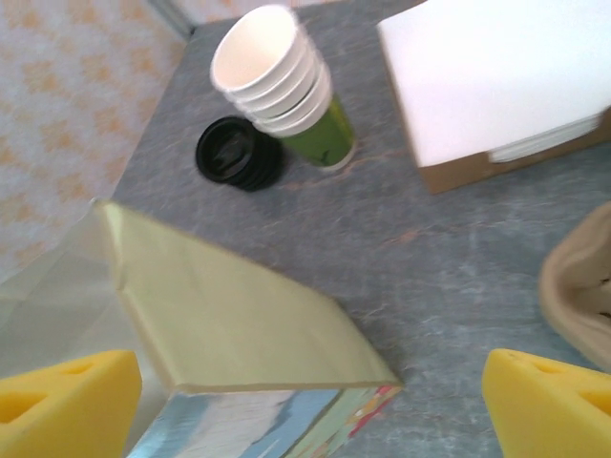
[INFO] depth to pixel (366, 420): 32.4 cm
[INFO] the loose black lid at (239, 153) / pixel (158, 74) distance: 44.0 cm
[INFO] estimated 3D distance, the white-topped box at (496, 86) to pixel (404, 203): 13.7 cm
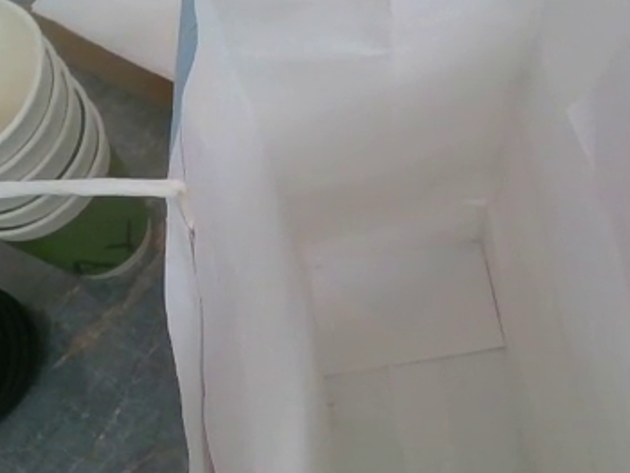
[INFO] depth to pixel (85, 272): 43.8 cm
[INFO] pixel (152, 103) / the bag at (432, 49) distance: 30.6 cm
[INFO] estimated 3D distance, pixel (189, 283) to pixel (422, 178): 20.0 cm
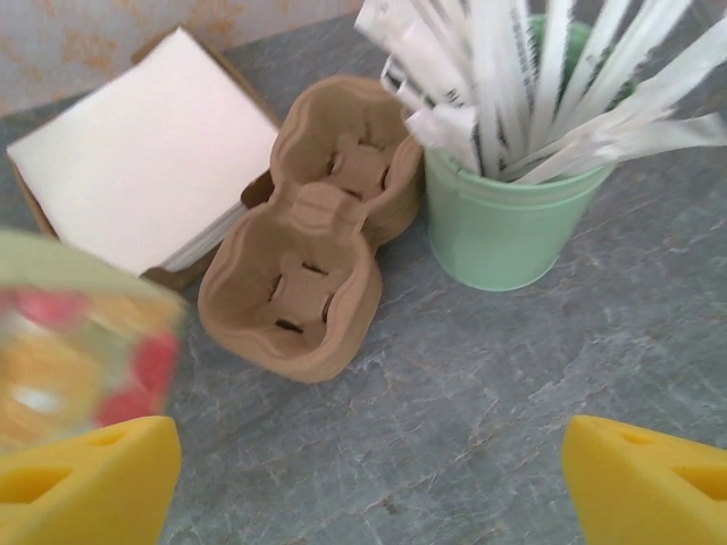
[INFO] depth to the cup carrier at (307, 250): 31.1 cm
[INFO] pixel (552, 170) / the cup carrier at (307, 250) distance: 17.5 cm
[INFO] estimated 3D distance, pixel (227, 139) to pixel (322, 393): 22.6 cm
